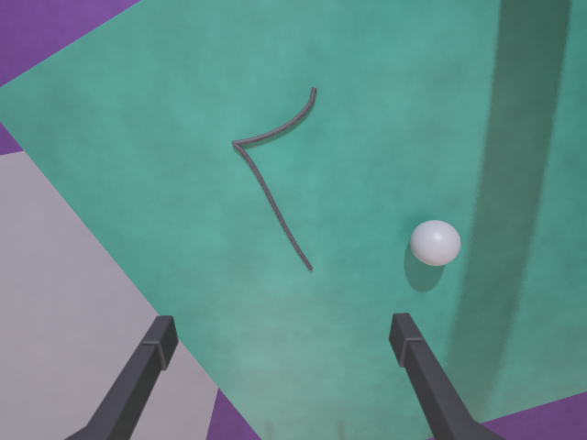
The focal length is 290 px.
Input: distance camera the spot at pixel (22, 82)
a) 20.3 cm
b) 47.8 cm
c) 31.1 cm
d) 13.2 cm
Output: c
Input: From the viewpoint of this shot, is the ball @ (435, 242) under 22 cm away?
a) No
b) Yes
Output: a
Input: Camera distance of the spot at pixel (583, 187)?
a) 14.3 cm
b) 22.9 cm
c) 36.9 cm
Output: c
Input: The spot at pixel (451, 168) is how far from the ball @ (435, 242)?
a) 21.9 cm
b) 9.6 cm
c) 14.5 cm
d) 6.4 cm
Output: b
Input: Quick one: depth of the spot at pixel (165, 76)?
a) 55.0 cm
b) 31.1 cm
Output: b
